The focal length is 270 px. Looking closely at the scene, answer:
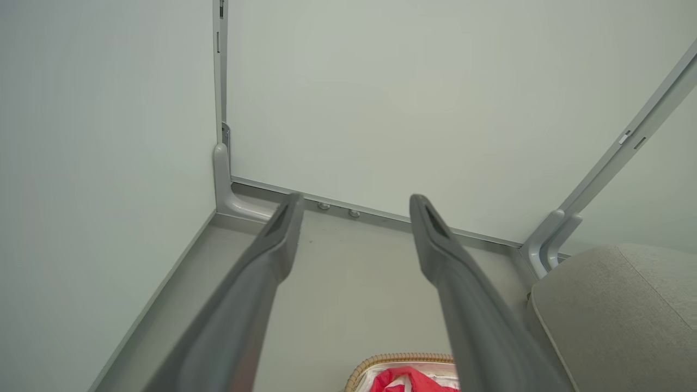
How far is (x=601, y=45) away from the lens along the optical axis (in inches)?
19.94

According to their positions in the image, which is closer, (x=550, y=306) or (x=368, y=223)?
(x=550, y=306)

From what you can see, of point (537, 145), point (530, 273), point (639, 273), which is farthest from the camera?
point (530, 273)

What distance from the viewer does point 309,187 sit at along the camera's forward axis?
2.430ft

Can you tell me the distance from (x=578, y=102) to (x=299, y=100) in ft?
2.046

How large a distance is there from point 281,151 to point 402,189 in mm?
337

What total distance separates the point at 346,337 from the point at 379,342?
71 millimetres

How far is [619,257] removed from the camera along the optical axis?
1.566ft

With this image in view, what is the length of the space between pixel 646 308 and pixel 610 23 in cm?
51.7

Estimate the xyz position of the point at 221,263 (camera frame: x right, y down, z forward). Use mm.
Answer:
(-261, 154, 542)

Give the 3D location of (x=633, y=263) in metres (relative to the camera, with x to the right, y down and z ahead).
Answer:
(0.517, 0.136, 0.463)

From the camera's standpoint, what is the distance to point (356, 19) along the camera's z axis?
0.502 meters

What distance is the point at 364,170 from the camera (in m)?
0.706

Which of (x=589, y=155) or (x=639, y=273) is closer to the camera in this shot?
(x=639, y=273)

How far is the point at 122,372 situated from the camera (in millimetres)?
365

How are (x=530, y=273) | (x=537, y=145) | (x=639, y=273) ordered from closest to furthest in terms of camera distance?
1. (x=639, y=273)
2. (x=537, y=145)
3. (x=530, y=273)

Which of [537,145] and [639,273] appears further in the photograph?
[537,145]

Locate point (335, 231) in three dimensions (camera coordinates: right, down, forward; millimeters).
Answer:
(-40, 119, 749)

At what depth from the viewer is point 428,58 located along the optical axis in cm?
54.1

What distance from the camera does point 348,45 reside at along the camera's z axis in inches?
20.84

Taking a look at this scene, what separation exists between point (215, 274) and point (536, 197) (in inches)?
32.87

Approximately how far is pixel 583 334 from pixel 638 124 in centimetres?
51.4

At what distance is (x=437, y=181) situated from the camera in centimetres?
71.7
